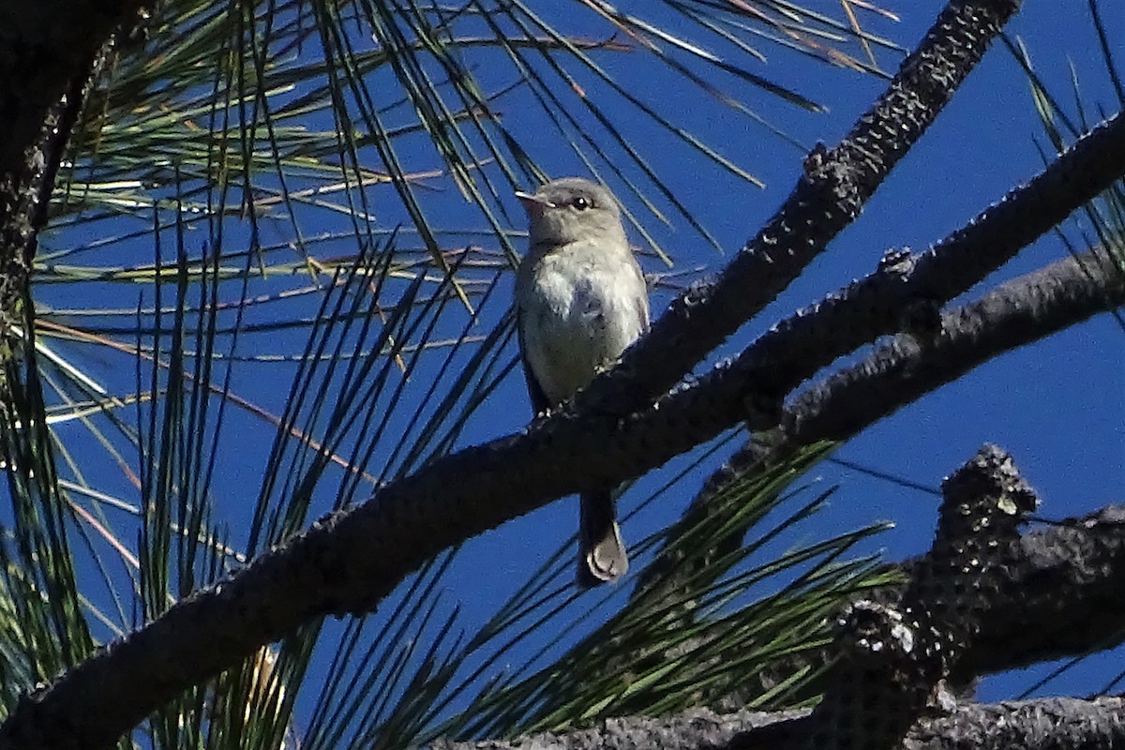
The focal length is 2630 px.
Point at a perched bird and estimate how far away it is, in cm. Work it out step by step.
Pixel: (579, 326)
Opposite edges: (569, 178), (596, 582)
Span in pixels = √((596 − 569)² + (582 − 178)²) = 405 px
Physical span ≈ 12.5 cm
Depth = focal length × physical span ÷ span in pixels = 2630 × 12.5 ÷ 405 = 81.2 cm
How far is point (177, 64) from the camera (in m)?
0.56
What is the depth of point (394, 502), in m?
0.46
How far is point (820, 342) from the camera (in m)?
0.44
